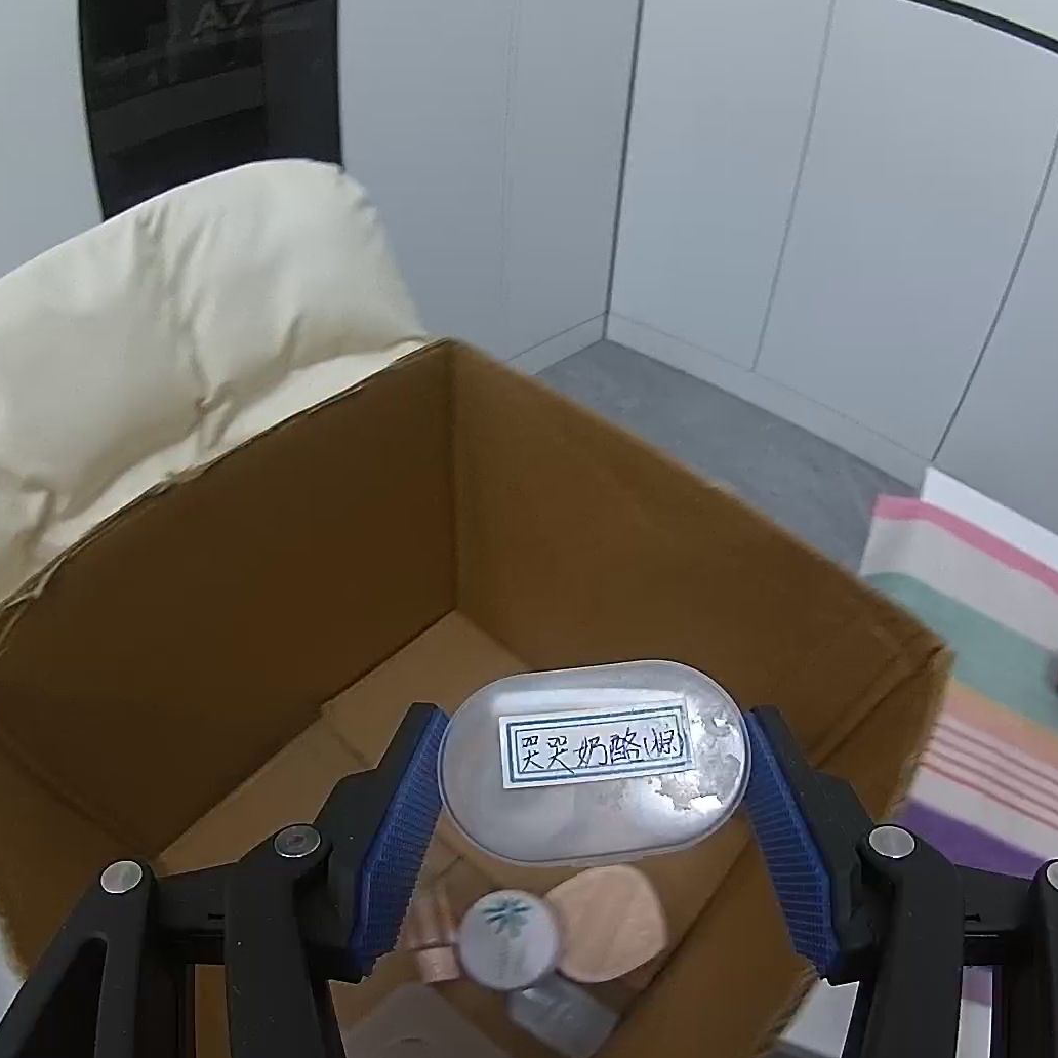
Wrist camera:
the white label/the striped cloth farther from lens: striped cloth
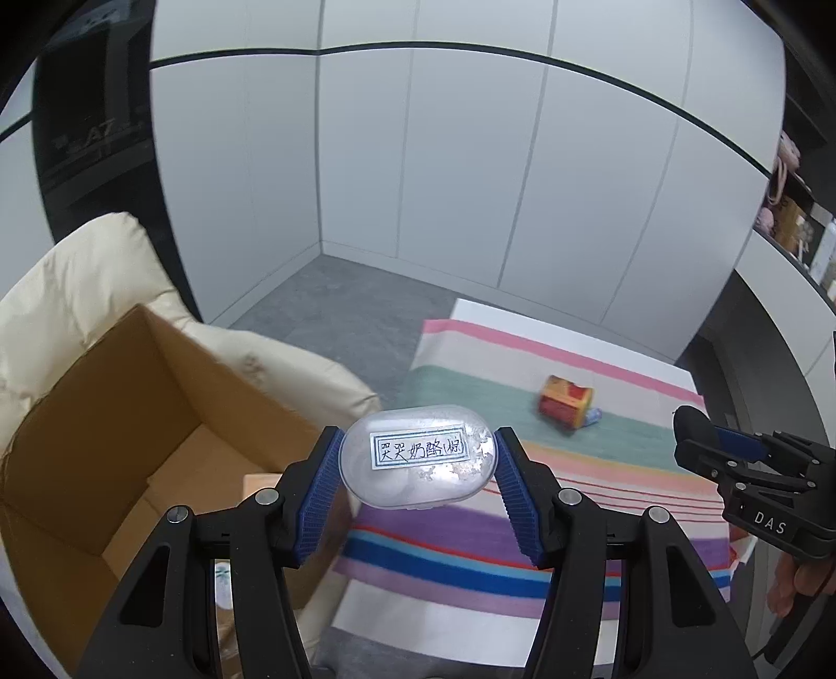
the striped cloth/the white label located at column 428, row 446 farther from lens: striped cloth
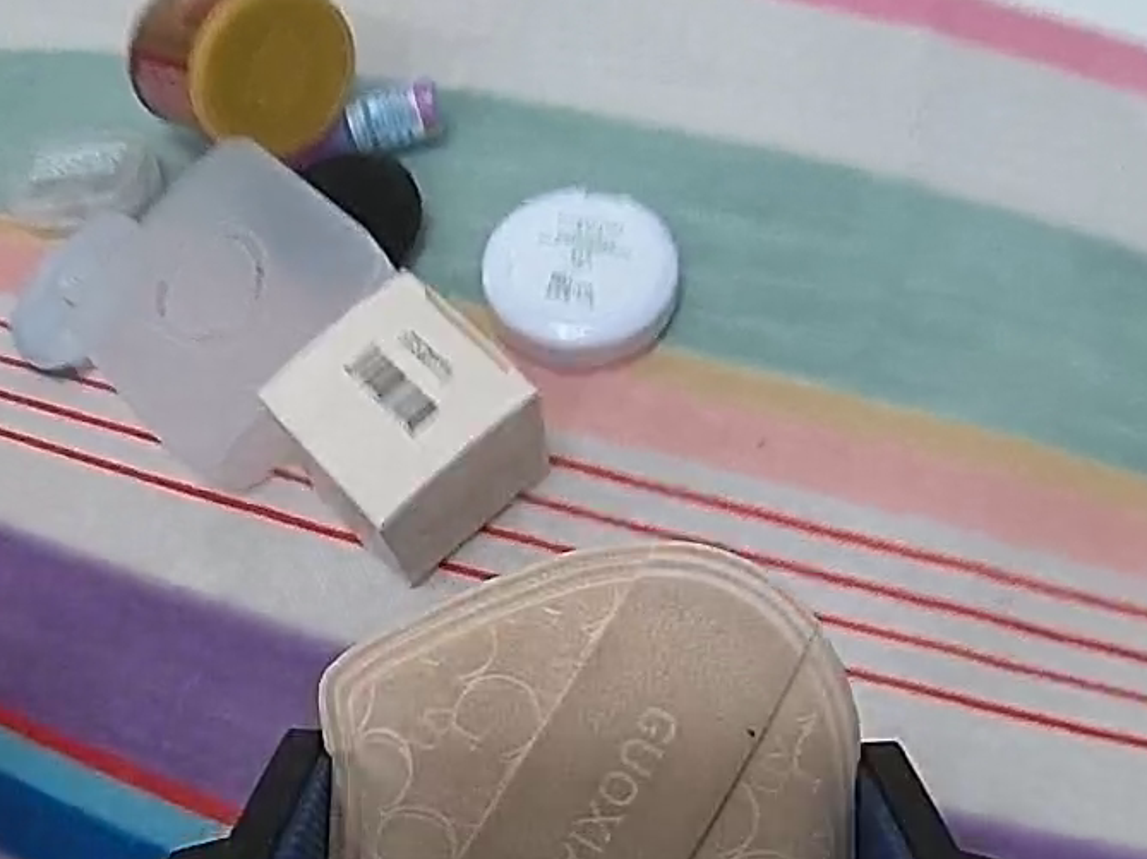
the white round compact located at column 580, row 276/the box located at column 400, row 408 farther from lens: white round compact
